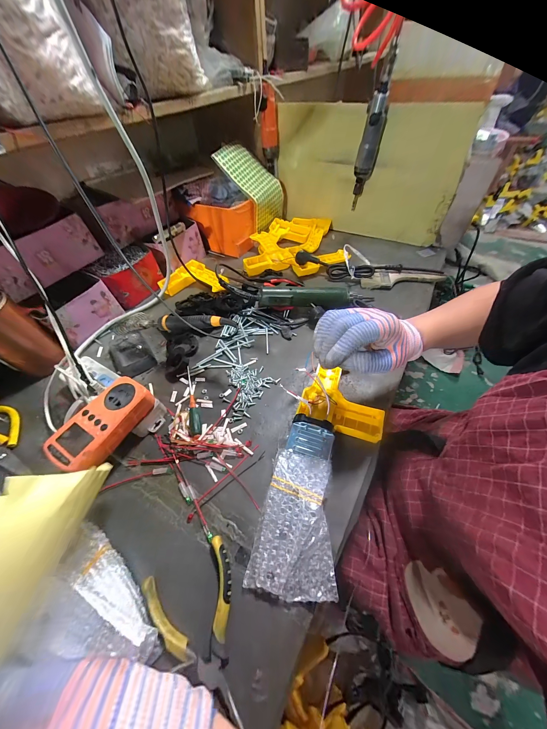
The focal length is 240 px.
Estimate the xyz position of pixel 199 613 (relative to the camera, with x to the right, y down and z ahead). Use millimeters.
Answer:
(-77, 259, 252)

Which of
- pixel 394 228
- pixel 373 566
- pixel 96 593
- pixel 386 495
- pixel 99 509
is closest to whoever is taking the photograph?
pixel 96 593

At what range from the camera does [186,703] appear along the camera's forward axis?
0.144 metres

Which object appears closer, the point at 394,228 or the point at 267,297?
the point at 267,297

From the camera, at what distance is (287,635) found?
0.244m

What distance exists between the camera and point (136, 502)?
31.9cm

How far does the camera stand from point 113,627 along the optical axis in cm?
22.1

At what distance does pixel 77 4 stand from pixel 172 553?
0.758 m

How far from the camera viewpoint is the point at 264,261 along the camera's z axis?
63.0 cm

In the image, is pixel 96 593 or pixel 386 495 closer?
pixel 96 593

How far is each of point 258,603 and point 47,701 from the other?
0.594 ft

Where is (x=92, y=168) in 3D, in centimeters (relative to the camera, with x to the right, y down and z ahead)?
(-44.2, -47.9, 59.2)

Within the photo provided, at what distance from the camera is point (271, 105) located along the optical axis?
611 mm

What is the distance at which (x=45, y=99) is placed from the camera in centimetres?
32.0

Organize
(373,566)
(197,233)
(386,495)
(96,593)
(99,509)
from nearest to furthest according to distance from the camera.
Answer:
(96,593)
(99,509)
(373,566)
(386,495)
(197,233)

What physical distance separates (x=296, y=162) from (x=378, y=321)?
0.683m

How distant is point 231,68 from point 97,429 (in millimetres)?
799

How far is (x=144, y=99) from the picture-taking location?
394 millimetres

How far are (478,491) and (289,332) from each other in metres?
0.352

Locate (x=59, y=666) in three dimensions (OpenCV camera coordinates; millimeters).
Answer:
(-127, 179, 143)

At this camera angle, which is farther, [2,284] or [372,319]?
[2,284]

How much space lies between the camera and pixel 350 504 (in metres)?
0.305

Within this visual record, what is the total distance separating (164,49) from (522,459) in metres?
0.746
